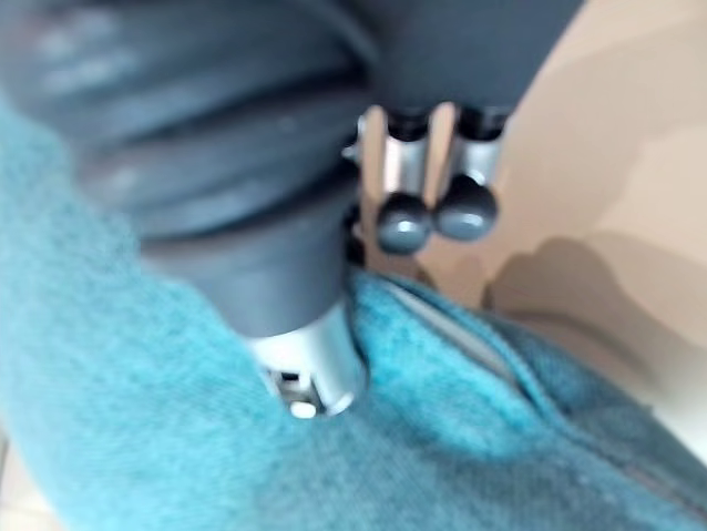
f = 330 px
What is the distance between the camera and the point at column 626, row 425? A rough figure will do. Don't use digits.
seventy-three millimetres
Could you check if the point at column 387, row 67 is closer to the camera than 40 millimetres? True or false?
false
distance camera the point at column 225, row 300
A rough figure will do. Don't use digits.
sixty-two millimetres
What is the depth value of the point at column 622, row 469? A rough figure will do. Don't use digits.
seventy-one millimetres
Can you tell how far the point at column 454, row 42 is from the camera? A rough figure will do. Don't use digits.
sixty millimetres
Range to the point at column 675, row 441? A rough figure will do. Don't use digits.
seventy-five millimetres
